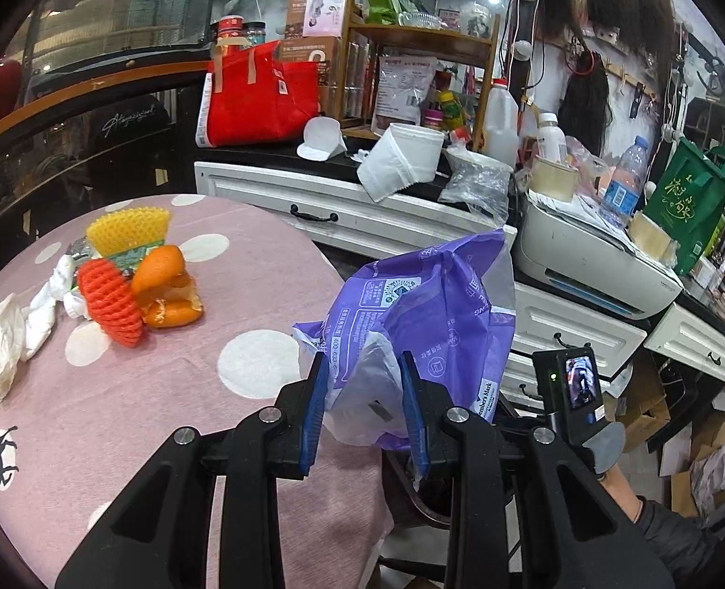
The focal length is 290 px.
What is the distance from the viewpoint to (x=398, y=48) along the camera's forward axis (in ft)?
1.957

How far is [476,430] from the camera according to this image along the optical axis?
0.222 feet

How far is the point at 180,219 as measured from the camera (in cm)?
37.8

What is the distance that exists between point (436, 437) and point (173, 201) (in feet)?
1.819

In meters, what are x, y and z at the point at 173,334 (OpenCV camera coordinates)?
(-0.169, 0.036, 0.217)

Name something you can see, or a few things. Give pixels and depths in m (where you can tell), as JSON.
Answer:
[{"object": "crumpled purple plastic bag", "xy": [430, 310], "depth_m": 0.129}, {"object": "yellow foam net", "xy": [129, 230]}, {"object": "red foam fruit net", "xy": [111, 306]}, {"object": "orange peel", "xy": [169, 291], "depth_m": 0.204}]

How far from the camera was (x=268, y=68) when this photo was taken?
463mm

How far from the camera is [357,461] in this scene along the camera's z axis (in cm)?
16.1

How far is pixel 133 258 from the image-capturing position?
0.215 m

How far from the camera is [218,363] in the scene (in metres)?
0.204

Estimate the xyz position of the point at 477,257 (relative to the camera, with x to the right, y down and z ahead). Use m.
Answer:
(0.061, -0.020, 0.145)

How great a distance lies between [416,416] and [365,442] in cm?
6.4

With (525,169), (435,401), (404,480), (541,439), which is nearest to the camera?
(541,439)

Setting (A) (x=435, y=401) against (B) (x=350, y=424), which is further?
(B) (x=350, y=424)

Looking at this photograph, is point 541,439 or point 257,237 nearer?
point 541,439

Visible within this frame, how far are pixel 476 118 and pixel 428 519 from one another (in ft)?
2.307

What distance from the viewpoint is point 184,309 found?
8.51 inches

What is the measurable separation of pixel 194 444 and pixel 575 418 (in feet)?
0.794
